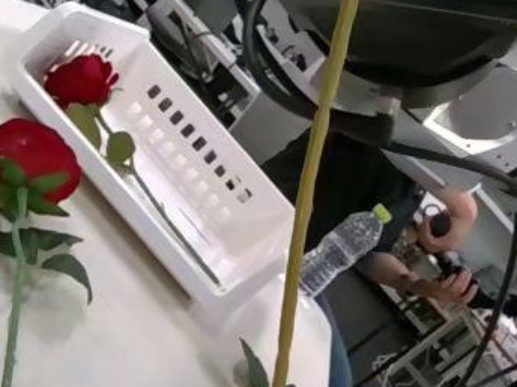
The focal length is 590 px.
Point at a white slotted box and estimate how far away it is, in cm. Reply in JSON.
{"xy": [220, 200], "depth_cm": 85.2}
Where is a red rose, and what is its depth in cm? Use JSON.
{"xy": [32, 147], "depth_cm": 47.0}
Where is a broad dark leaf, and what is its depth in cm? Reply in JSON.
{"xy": [257, 377], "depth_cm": 61.3}
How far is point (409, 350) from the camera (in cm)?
400.0
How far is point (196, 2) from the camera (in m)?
3.081
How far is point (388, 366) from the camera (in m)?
3.782
